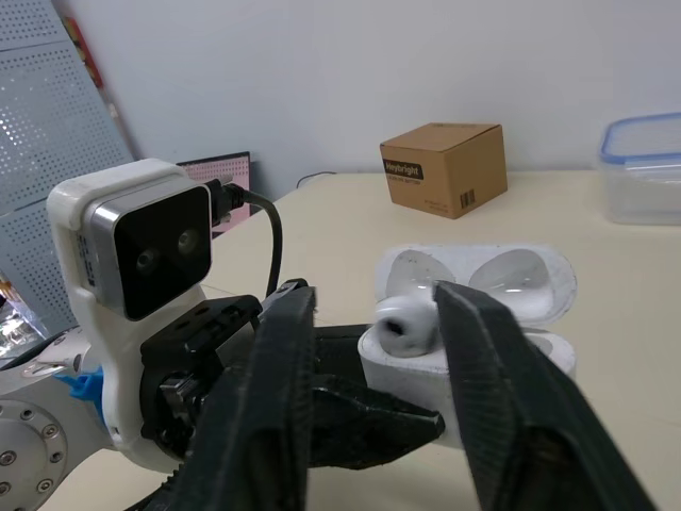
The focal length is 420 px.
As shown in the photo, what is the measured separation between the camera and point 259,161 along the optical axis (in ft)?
3.236

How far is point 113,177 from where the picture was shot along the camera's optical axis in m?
0.137

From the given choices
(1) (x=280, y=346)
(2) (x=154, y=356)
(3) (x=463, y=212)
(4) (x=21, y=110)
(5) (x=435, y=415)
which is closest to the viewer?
(1) (x=280, y=346)

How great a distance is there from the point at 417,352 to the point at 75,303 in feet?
0.382

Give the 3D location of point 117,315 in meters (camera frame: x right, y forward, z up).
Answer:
(-0.080, 0.147, -0.021)

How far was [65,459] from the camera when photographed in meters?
0.178

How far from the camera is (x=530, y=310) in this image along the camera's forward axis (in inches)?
3.98

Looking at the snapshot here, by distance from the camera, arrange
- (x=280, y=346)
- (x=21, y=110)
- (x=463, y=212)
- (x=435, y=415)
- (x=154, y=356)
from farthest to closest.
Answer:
(x=21, y=110) → (x=463, y=212) → (x=154, y=356) → (x=435, y=415) → (x=280, y=346)

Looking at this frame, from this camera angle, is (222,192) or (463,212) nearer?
(222,192)

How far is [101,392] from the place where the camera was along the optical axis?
169 millimetres

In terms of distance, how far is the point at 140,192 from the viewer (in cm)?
13.8

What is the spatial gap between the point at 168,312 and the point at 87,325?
0.094 ft

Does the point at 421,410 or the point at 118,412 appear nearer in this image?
the point at 421,410

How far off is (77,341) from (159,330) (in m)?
0.063

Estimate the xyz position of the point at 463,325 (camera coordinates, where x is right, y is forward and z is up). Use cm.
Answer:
(2.4, 8.1, -1.3)

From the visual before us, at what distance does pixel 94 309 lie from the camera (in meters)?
0.140

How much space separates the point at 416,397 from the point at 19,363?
0.619ft

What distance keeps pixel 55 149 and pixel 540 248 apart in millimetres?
1383

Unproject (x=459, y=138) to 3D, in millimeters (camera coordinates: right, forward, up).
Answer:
(153, 538, 154)

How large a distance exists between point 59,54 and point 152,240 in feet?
4.347

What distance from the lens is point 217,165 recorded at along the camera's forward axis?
1.020 meters

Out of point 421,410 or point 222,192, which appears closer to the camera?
point 421,410

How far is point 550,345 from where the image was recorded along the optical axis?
0.315 feet
